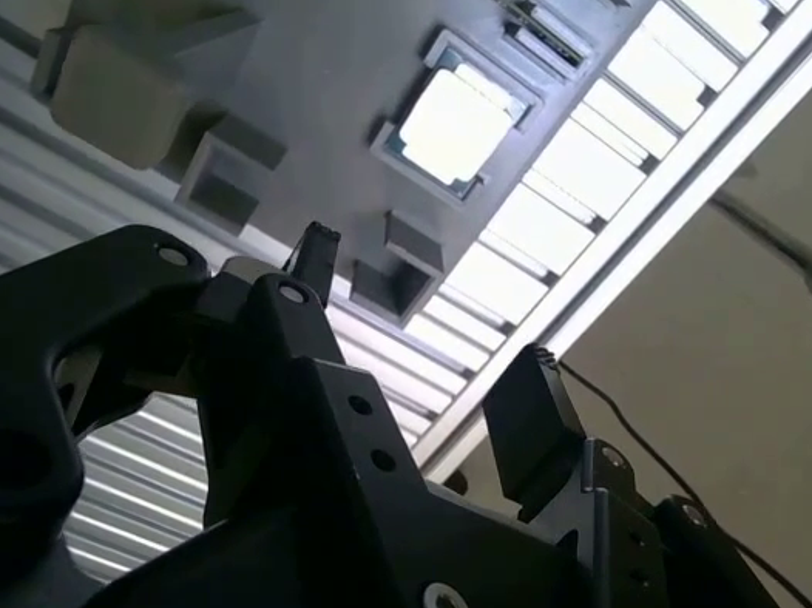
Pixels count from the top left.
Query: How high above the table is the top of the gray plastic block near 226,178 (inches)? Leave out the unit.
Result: 1.7
